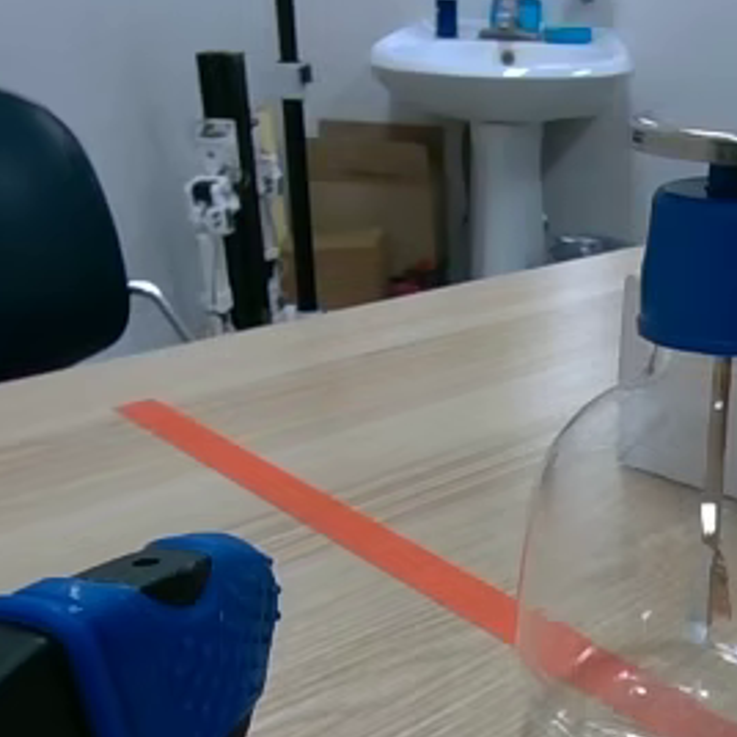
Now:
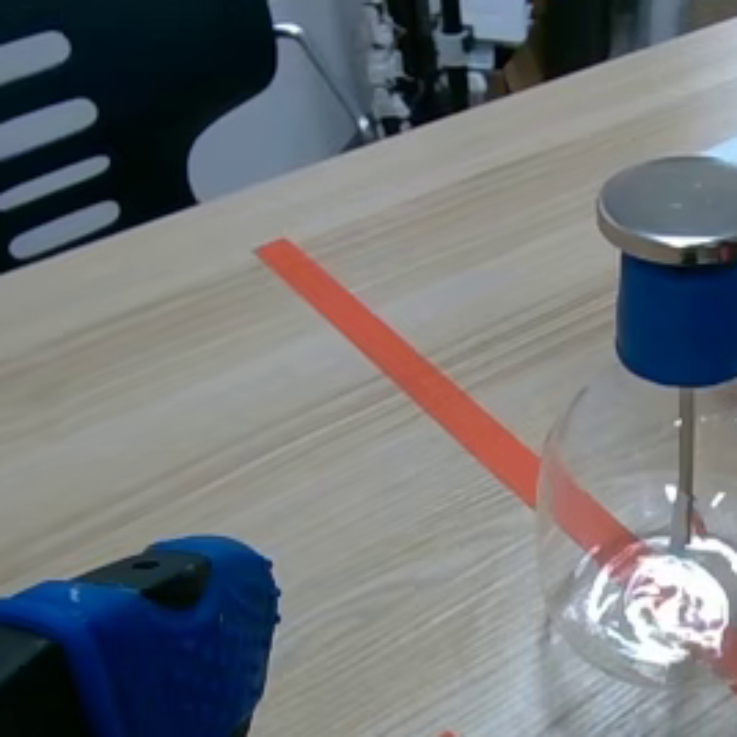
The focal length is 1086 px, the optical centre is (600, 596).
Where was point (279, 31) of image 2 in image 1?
[133, 288]
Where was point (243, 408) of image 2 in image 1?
[102, 543]
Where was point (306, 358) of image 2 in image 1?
[182, 498]
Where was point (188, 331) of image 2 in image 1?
[32, 475]
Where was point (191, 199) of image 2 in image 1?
hidden
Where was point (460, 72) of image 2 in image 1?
hidden
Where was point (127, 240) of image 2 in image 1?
out of view
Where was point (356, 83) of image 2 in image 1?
hidden
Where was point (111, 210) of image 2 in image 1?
out of view
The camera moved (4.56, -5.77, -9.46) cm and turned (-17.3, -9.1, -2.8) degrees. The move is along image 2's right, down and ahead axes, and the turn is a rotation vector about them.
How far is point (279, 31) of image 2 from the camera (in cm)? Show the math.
Match in image 1: (133, 288)
Lens distortion: too large to triangulate
Depth by eye ≈ 98.9 cm
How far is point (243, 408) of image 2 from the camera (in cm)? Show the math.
Match in image 1: (102, 543)
Lens distortion: small
Corrected for the turn = (102, 543) rotated by (17.3, 9.1, 2.8) degrees = (286, 191)
Shift in y = 191 - 408 = -217 px
Pixels from centre = 191 - 596 = -405 px
Depth = (focal length × move down - pixels from centre × move ahead) / shift = (1086 × (-5.77) - (-405) × (-9.46)) / (-217) = (-6266.22 - 3831.3) / (-217) = -10097.52 / (-217) = 46.5 cm
